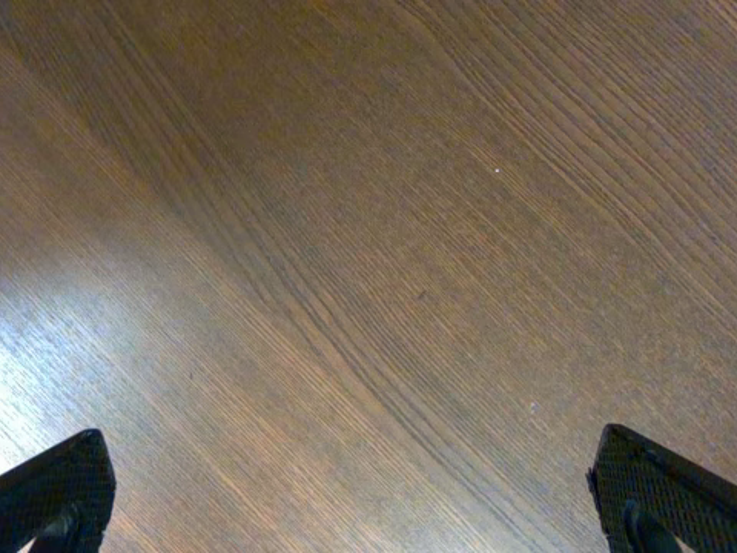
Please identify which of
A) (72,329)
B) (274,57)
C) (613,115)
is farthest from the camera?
(72,329)

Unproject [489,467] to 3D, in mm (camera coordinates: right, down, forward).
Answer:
(70, 112, 291)

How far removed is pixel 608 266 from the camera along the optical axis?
27.4 cm

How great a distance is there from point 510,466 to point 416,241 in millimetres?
141

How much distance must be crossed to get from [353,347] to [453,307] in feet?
0.207

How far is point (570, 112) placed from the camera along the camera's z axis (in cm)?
27.1

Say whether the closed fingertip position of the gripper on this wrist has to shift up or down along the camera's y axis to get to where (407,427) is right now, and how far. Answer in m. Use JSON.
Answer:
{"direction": "down", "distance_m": 0.056}

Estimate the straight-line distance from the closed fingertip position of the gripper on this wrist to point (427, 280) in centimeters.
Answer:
19.8

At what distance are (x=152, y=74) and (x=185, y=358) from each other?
175 millimetres

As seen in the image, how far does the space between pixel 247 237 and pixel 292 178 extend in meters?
0.044

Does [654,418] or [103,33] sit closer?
[654,418]

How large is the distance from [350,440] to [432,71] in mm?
219

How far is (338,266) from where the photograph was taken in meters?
0.293

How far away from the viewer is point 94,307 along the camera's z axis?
31.6cm

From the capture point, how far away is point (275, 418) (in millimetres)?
306

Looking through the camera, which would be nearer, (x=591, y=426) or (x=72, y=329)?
(x=591, y=426)

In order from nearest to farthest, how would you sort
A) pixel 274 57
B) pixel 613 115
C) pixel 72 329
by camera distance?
pixel 613 115 → pixel 274 57 → pixel 72 329

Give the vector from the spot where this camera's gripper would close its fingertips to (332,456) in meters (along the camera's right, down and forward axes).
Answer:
(-0.019, 0.076, 0.208)

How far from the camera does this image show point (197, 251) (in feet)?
0.996

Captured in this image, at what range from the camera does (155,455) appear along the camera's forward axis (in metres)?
0.319

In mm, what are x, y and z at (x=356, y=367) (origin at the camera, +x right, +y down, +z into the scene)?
(-7, 54, 297)

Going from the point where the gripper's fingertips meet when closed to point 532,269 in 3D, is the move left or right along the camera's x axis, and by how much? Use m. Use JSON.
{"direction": "right", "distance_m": 0.094}

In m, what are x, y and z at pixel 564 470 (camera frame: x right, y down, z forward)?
(0.112, 0.111, 0.286)

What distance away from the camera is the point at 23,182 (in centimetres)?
31.5

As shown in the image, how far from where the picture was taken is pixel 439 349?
11.39 inches

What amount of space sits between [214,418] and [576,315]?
226 mm

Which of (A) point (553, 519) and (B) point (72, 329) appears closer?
(A) point (553, 519)
